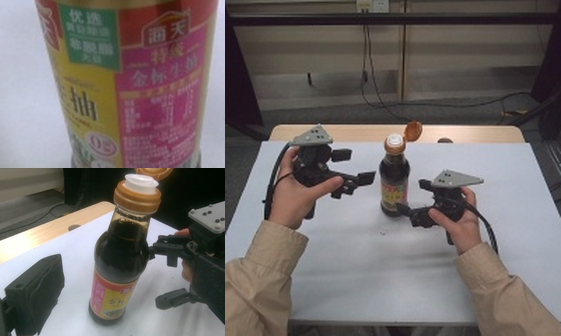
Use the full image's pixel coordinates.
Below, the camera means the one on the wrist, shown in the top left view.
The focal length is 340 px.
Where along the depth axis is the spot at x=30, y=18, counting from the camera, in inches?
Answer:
13.8 in from the camera.
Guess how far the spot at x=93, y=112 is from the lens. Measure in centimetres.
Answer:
It's 11.7 cm away.
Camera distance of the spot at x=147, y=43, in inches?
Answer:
Roughly 3.8 in from the viewpoint.
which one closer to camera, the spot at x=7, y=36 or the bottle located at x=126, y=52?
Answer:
The bottle located at x=126, y=52, I think.
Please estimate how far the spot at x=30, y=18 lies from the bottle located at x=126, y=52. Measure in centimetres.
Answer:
I'd say 27.5 cm.
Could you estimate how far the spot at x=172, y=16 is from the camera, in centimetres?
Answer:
Approximately 9.3 cm.
